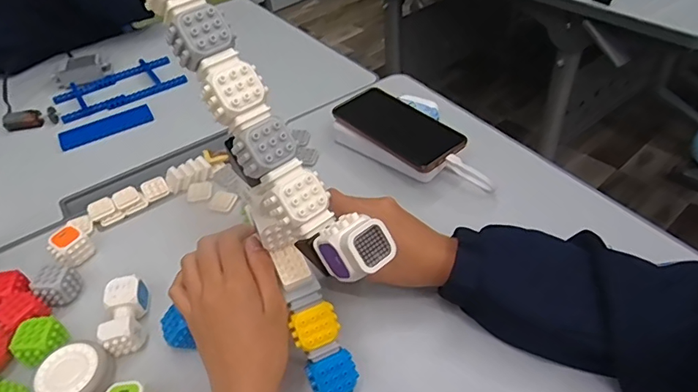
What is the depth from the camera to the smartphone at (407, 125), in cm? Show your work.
Edges: (345, 102), (446, 157)
Real size across the view ≈ 13.7 cm
Apparent size = √((446 − 345)² + (157 − 102)²) = 115 px
Focal length ≈ 490 px
Depth = focal length × real size / apparent size = 490 × 13.7 / 115 = 58.4 cm
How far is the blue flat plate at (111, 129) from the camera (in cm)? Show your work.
Edges: (59, 143), (151, 111)
Real size across the view ≈ 14.0 cm
Apparent size = √((151 − 59)² + (143 − 111)²) = 97 px
Depth = focal length × real size / apparent size = 490 × 14.0 / 97 = 70.7 cm
